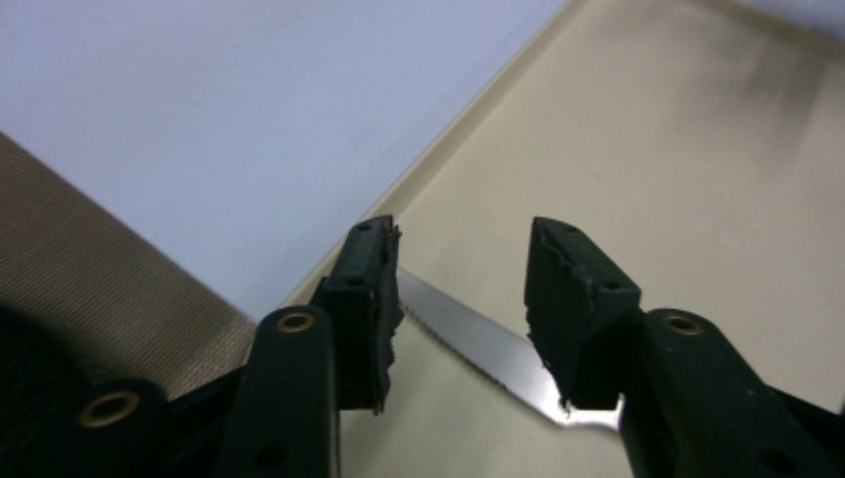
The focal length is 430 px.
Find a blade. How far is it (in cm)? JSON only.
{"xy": [491, 347], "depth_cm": 16.5}
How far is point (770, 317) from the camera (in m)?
0.185
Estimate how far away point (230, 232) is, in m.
0.184
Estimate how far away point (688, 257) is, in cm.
19.6
